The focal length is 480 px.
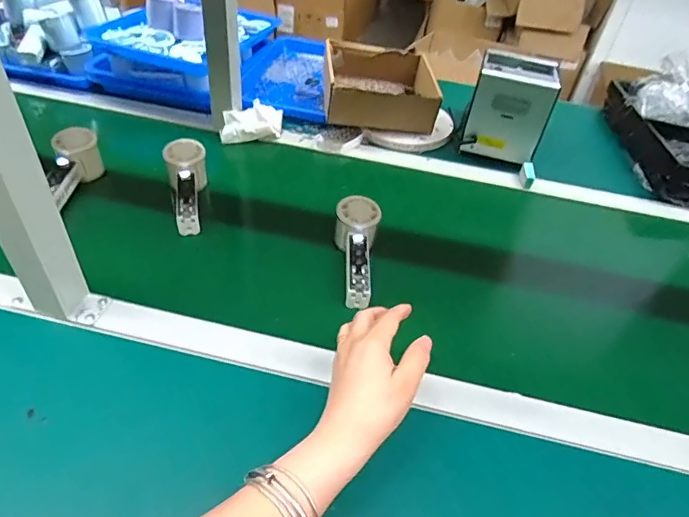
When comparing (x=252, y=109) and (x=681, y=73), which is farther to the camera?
(x=681, y=73)

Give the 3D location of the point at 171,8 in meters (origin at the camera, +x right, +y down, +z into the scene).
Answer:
(-0.319, -0.462, 0.886)

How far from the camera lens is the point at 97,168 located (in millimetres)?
706

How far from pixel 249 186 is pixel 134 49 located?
1.026 ft

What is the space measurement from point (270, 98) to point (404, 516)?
0.79 m

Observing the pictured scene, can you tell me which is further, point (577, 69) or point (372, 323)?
point (577, 69)

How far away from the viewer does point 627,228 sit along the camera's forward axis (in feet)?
2.69

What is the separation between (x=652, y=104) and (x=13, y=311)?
110.9 centimetres

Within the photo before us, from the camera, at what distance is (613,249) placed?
87.9 cm

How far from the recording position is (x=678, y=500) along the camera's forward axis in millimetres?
431

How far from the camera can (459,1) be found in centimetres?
258.1

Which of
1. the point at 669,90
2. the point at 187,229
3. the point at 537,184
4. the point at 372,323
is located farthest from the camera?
the point at 669,90

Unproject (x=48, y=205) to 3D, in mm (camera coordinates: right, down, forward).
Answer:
(-278, -50, 450)

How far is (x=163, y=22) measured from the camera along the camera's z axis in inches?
35.74

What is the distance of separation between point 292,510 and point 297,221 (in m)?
0.43

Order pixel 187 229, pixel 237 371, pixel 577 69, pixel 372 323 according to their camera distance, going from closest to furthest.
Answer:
pixel 372 323, pixel 237 371, pixel 187 229, pixel 577 69

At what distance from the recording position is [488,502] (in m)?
0.41

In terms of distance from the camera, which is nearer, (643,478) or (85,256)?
(643,478)

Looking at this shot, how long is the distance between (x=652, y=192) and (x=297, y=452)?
749 mm

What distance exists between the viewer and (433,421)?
457 millimetres

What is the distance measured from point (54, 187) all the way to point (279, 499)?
529 mm

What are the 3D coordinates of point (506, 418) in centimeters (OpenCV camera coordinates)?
(15.9, 15.7, 47.0)

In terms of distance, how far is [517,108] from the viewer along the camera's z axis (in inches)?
30.15
